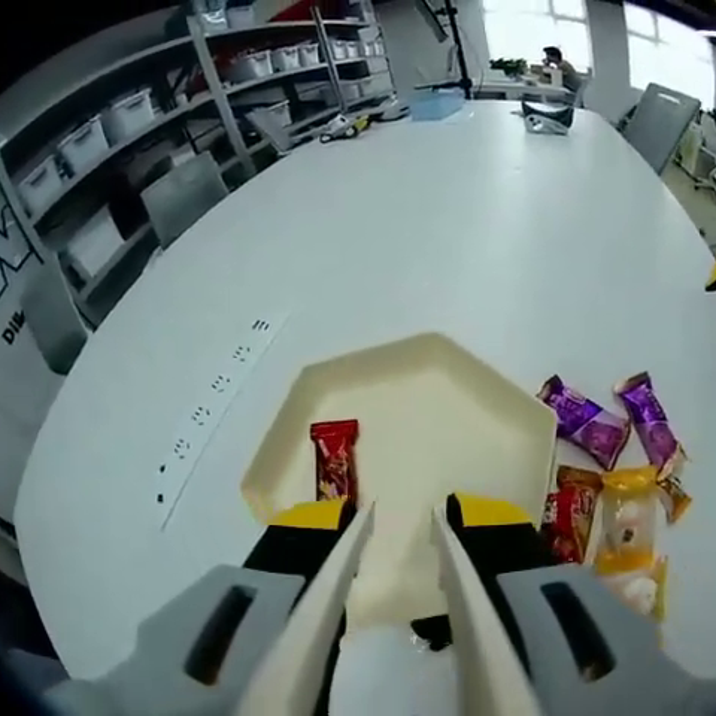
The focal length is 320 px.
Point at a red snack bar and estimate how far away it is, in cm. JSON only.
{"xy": [334, 460], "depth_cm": 21.2}
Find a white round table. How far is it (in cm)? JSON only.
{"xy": [509, 209], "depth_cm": 40.4}
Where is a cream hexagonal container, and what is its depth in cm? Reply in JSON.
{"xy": [509, 412], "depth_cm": 21.2}
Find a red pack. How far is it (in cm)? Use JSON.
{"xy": [564, 515], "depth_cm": 15.8}
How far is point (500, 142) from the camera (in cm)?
62.7
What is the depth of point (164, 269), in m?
0.57
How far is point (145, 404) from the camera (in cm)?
31.3
